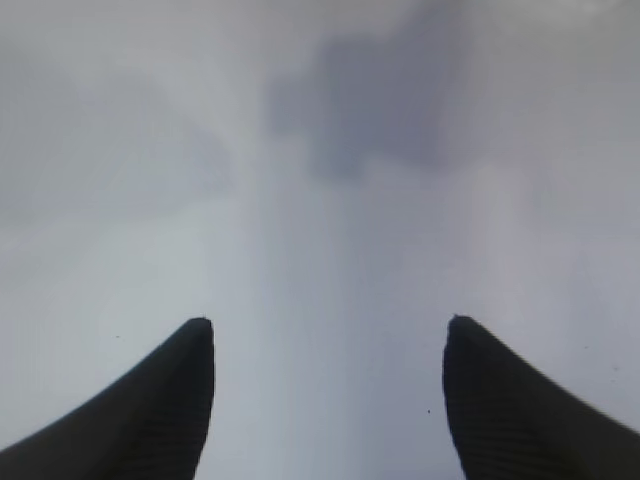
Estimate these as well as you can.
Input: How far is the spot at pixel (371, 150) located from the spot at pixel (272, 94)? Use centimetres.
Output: ~5.2 cm
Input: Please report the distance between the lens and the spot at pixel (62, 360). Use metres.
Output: ~0.229 m
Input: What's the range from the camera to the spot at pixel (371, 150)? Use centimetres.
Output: ~23.1 cm
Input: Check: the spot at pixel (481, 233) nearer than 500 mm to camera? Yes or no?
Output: yes
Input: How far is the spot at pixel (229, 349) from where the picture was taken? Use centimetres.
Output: ~23.8 cm
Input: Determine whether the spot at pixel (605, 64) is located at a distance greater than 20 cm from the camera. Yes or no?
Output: yes
